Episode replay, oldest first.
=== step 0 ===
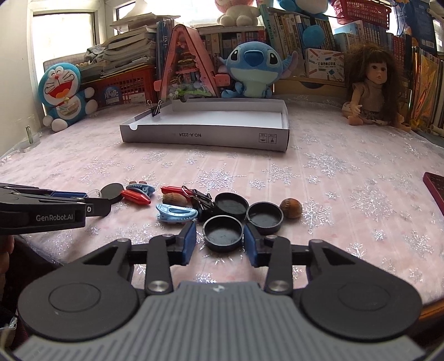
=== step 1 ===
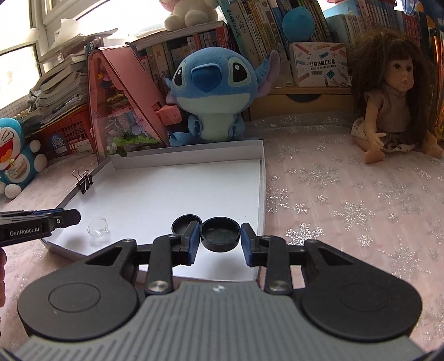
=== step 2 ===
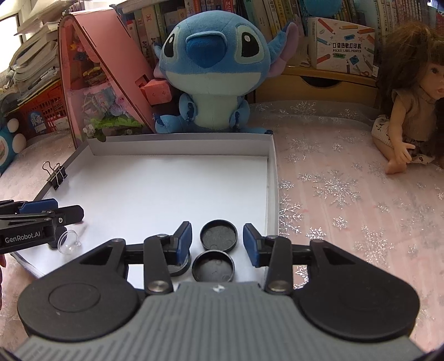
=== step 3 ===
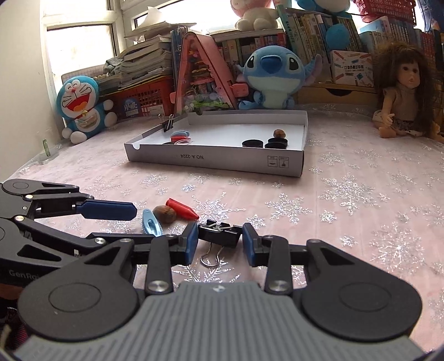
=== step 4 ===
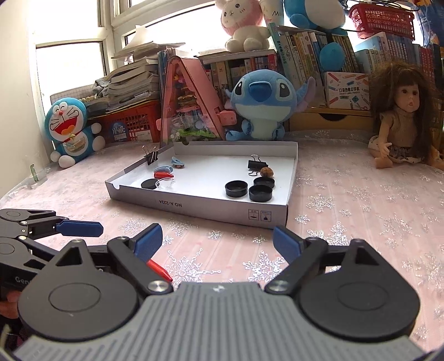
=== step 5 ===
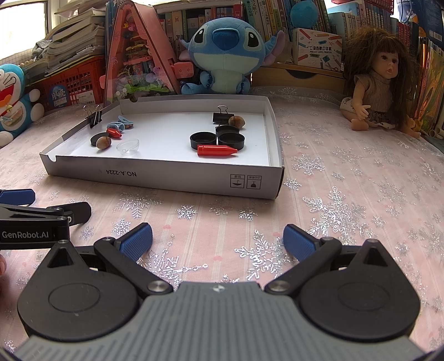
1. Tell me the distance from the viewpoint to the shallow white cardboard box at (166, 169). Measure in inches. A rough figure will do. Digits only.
7
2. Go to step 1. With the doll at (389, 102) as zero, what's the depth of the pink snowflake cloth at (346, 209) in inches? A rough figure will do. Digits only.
-2
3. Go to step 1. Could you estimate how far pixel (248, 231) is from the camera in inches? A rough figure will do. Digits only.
5
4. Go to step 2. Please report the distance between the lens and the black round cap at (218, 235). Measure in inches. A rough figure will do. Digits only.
7
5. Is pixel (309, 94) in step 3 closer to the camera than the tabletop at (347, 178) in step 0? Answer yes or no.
No
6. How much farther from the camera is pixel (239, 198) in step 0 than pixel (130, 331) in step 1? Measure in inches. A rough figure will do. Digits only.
7
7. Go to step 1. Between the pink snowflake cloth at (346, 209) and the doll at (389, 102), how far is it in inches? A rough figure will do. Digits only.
9
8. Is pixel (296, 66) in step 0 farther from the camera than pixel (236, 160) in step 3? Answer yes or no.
Yes
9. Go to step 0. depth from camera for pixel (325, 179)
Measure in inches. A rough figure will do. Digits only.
9
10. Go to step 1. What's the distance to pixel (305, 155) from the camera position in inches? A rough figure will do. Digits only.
12
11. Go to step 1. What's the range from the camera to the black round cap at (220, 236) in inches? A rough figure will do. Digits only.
6
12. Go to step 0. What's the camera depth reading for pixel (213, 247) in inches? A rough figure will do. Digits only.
6
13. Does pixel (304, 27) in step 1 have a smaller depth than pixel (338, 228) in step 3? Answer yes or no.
No
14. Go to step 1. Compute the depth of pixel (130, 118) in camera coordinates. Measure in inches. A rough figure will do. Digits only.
14
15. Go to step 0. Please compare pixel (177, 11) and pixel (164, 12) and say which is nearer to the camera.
pixel (164, 12)
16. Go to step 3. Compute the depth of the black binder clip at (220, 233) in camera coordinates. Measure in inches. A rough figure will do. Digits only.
6
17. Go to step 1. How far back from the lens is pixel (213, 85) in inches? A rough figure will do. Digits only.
11
